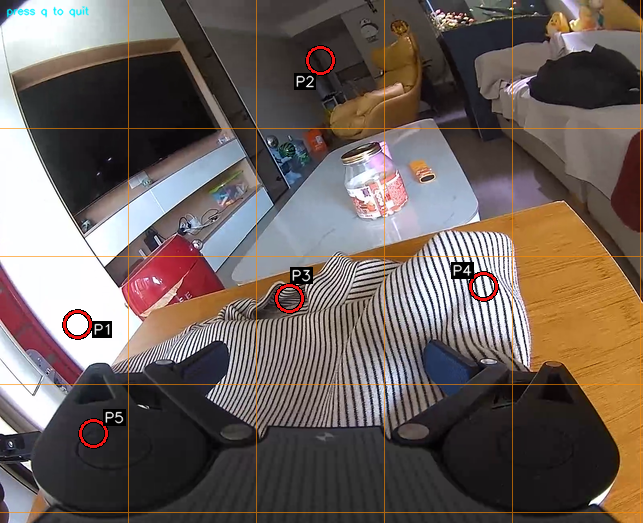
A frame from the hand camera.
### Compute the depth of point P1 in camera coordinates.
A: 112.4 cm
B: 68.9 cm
A

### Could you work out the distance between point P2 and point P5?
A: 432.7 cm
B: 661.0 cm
B

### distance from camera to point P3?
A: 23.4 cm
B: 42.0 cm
A

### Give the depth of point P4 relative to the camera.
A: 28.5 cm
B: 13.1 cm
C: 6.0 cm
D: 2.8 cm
B

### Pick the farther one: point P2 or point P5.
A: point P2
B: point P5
A

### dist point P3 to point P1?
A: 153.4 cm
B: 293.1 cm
A

